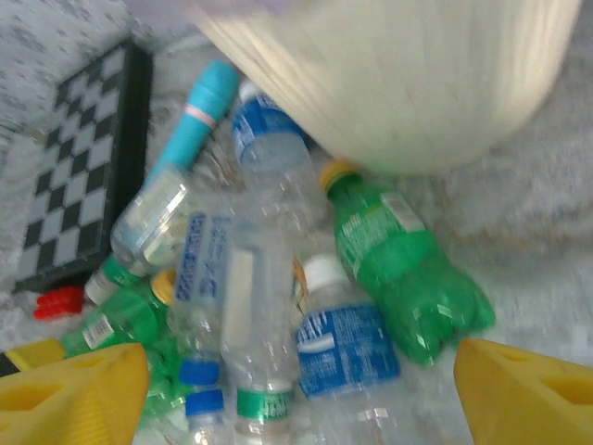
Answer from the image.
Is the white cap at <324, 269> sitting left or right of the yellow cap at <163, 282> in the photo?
Right.

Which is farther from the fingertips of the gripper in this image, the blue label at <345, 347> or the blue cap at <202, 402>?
The blue cap.

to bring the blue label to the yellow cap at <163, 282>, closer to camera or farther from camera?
Farther.

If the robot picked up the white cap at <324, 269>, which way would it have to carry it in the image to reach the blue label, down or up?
Down.

